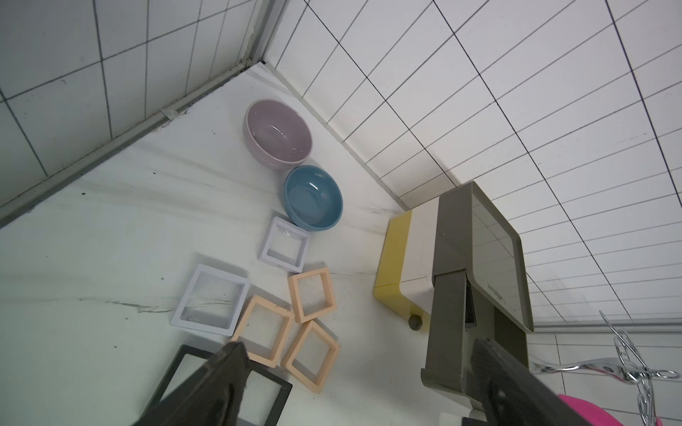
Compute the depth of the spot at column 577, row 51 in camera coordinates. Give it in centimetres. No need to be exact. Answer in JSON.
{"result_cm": 36}

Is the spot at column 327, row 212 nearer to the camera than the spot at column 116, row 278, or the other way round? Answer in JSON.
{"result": "spot at column 116, row 278"}

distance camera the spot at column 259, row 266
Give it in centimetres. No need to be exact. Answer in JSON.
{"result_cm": 37}

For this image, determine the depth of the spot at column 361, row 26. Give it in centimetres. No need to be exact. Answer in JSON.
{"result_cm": 44}

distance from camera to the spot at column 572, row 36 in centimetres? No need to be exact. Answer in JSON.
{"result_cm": 35}

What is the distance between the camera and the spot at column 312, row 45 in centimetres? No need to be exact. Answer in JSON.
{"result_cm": 49}

